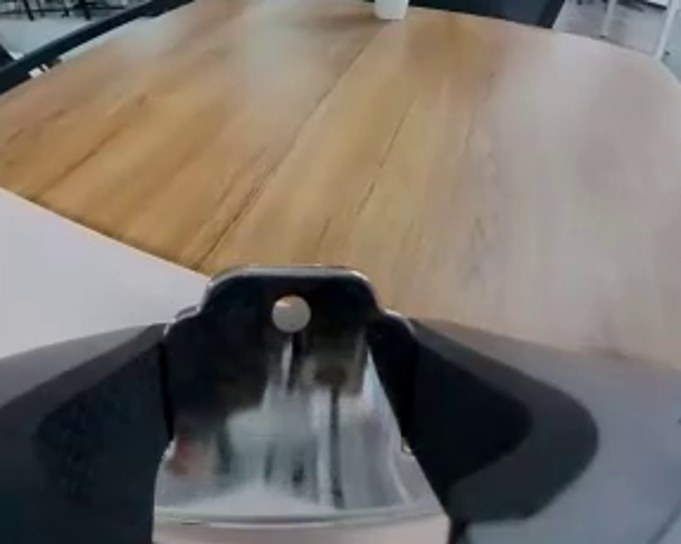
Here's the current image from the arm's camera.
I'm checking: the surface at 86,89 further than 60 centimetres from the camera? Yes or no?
no
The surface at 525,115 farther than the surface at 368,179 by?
6.9 centimetres
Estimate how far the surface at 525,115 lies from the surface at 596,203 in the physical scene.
13.4 centimetres
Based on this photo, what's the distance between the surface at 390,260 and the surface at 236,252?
10.0 centimetres
